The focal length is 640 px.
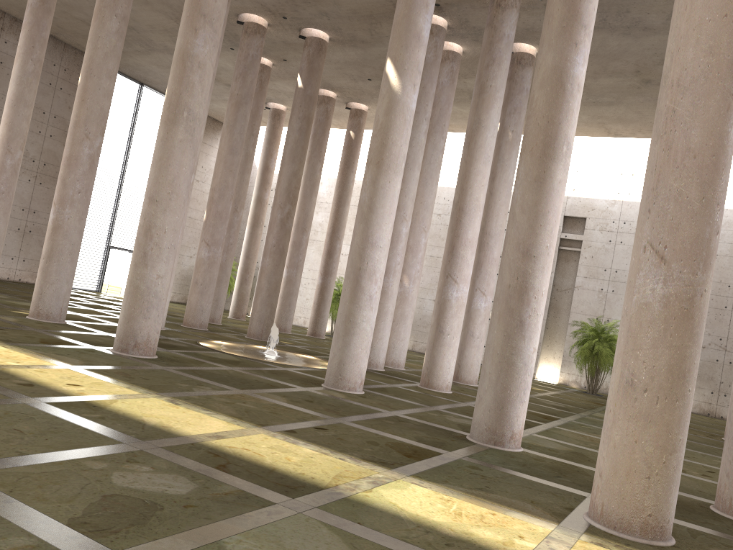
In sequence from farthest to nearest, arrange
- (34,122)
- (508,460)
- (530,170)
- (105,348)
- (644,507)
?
(34,122)
(105,348)
(530,170)
(508,460)
(644,507)

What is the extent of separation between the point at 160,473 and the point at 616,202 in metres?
25.8

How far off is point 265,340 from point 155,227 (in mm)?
9399

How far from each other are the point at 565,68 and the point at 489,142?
6.25 metres

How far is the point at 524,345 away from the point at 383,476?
3.85 meters

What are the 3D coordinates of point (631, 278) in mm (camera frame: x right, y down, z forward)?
(2772, 34, 6678)

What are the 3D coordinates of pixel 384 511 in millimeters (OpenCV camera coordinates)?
(158, 2077, 5606)

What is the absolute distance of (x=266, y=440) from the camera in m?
7.37

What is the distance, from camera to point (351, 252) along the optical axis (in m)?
13.0

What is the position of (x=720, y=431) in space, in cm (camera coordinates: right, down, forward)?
(1082, 479, 1950)

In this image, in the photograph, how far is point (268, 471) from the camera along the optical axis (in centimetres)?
615

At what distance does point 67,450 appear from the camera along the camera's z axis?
564cm

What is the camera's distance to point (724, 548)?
256 inches

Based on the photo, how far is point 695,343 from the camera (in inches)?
249

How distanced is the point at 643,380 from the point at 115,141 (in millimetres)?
29601

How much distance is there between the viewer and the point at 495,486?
7273mm

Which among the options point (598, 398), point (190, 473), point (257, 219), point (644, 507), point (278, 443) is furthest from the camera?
point (257, 219)

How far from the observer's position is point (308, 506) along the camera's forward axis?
5.36 meters

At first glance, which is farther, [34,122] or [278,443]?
[34,122]

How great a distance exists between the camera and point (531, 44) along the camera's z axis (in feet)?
63.8

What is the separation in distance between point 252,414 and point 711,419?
21.2 metres

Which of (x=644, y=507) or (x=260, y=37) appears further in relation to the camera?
(x=260, y=37)

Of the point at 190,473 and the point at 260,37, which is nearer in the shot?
the point at 190,473
